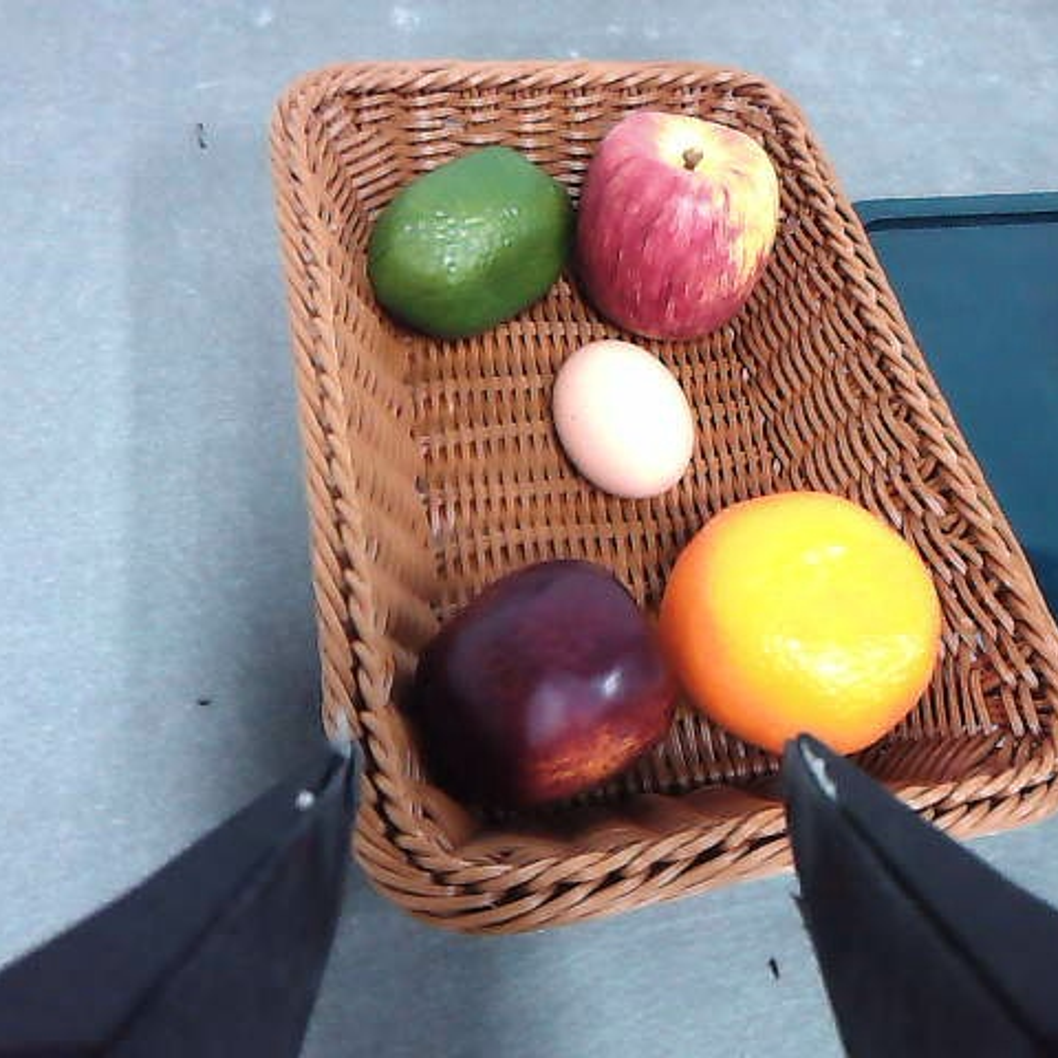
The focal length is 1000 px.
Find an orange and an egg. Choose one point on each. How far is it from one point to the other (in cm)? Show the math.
Orange: at (801, 611), depth ≈ 26.4 cm
Egg: at (624, 424), depth ≈ 31.9 cm
Offset in the image plane ≈ 7.1 cm
Depth offset = 31.9 - 26.4 = 5.5 cm
Distance = √(offset in the image plane² + depth offset²) = √(7.1² + 5.5²) = 9.0 cm
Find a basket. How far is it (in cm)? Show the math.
Position in the image: (444, 486)
Edges: (311, 524), (936, 390)
Size in the image = √((936 - 311)² + (524 - 390)²) = 639 px
True size ≈ 19.7 cm
Distance = focal length · true size / size in the image = 1000 · 19.7 / 639 = 30.8 cm
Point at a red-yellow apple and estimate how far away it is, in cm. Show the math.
Position in the image: (677, 214)
Edges: (648, 333), (701, 119)
Size in the image = √((701 - 648)² + (333 - 119)²) = 220 px
True size ≈ 7.5 cm
Distance = focal length · true size / size in the image = 1000 · 7.5 / 220 = 34.1 cm
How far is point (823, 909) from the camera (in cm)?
11.0
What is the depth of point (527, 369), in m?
0.369
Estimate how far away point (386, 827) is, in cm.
22.7
